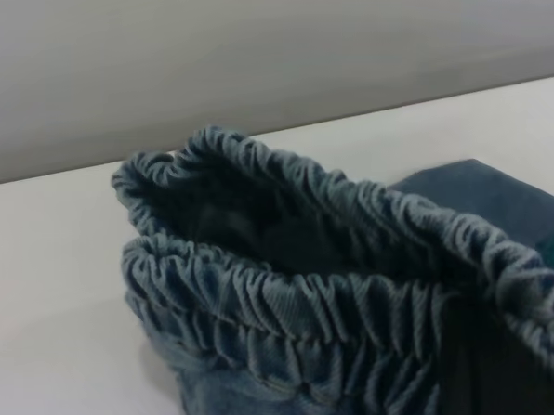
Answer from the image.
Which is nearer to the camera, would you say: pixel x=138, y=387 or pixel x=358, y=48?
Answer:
pixel x=138, y=387
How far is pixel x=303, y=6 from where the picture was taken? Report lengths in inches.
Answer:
17.7
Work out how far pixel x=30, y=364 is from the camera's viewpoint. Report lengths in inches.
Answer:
13.3
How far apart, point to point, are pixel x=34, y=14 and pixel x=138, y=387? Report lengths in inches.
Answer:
10.0
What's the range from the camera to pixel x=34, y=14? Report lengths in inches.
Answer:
15.2
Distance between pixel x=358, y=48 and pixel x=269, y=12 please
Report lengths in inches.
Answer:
4.0
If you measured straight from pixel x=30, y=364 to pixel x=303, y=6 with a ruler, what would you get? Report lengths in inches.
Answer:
12.6
